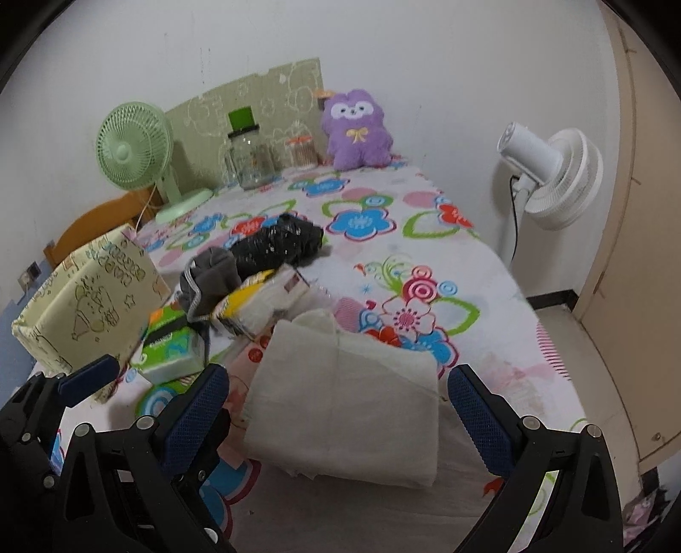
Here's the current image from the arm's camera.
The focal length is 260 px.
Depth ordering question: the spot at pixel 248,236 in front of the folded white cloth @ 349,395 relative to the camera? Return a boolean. False
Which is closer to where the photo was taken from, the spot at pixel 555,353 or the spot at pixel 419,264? spot at pixel 555,353
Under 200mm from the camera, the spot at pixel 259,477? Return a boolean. True
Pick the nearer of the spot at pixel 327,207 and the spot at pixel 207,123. spot at pixel 327,207
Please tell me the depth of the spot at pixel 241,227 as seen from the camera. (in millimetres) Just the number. 367
